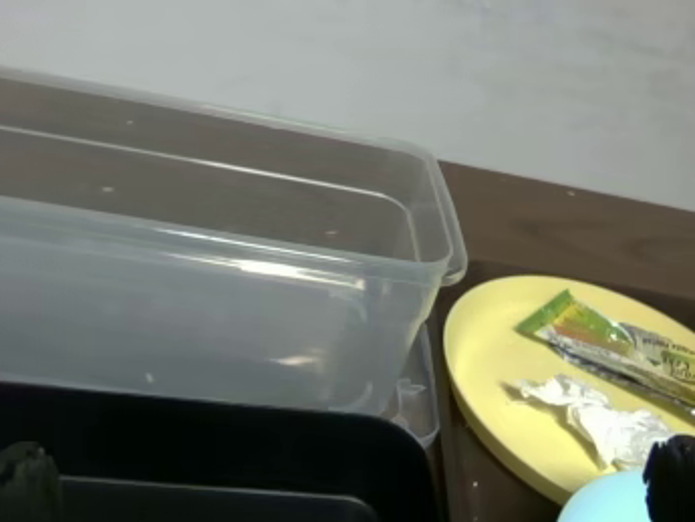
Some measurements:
Q: to get to the shallow black tray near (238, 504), which way does the gripper go and how far on each axis
A) left: 4.5 cm / down: 14.4 cm / forward: 12.5 cm
B) right: 4.5 cm / down: 14.4 cm / forward: 12.5 cm
C) right: 4.5 cm / up: 14.4 cm / forward: 12.5 cm
D) left: 4.5 cm / up: 14.4 cm / forward: 12.5 cm
A: A) left: 4.5 cm / down: 14.4 cm / forward: 12.5 cm
Q: find the forward offset of the yellow plate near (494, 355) from the fingertips along the gripper's axis
A) 24.2 cm
B) 15.3 cm
A: A) 24.2 cm
Q: Does the yellow plate appear on the left or right relative to the tool tip?
A) right
B) left
A: A) right
